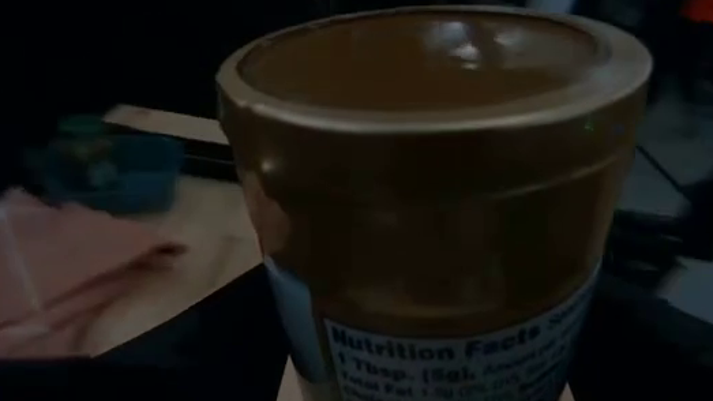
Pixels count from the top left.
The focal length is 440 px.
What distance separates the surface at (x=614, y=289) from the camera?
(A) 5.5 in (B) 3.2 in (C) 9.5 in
B
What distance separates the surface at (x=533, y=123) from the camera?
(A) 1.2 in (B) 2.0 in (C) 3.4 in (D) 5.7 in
B
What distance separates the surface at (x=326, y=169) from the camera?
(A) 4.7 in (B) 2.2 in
B
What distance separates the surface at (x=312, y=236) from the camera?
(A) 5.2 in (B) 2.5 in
B
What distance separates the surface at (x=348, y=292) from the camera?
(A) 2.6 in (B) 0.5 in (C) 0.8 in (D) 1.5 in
A
